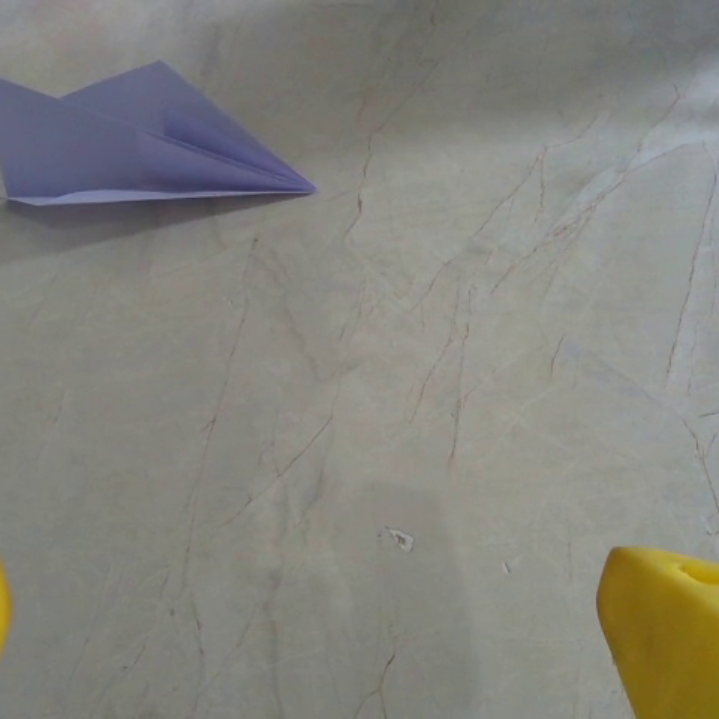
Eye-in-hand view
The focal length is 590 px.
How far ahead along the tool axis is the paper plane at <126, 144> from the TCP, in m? Looks like 0.259 metres.
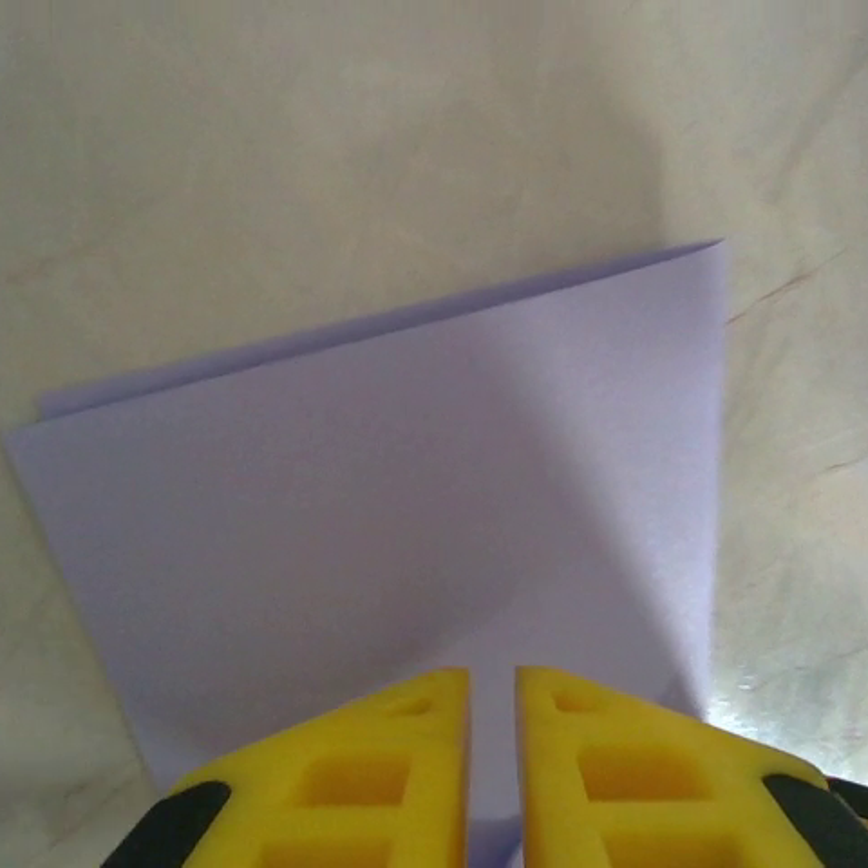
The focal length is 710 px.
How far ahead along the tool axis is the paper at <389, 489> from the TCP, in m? Looks like 0.012 metres.
